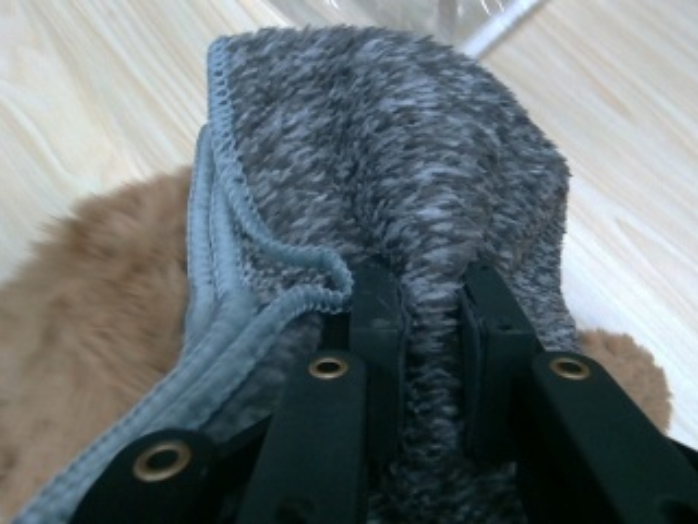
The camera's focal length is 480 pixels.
Depth comparison between pixel (568, 27) and the cloth at pixel (411, 173): which is farther?
a: the cloth at pixel (411, 173)
b: pixel (568, 27)
b
how far is the cloth at pixel (411, 173) from pixel (618, 402) in real life
a: 30 mm
b: 67 mm
b
What distance separates pixel (605, 394) from the camera?
a: 64 mm
b: 8 mm
c: 16 mm
d: 32 mm
a
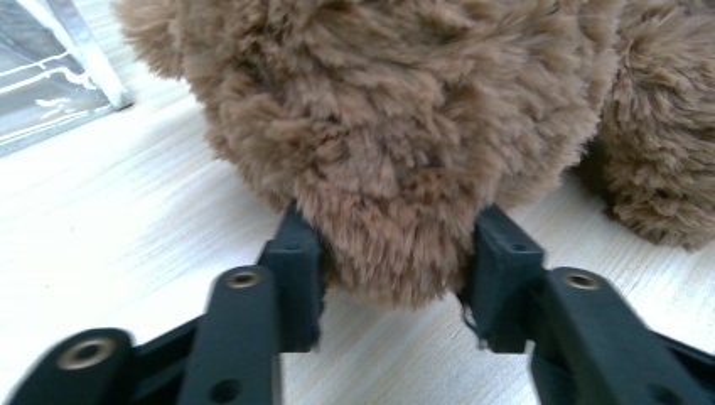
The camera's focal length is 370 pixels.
Depth comparison between pixel (452, 351) and pixel (280, 183): which is farther?
a: pixel (452, 351)
b: pixel (280, 183)
a
how far is the bear at pixel (397, 127) from pixel (596, 232) in real life
a: 72 mm
b: 227 mm
c: 40 mm
d: 128 mm
d
What distance separates the bear at pixel (397, 127) from the camera?
a: 185 mm
b: 57 mm
c: 125 mm
d: 85 mm
d
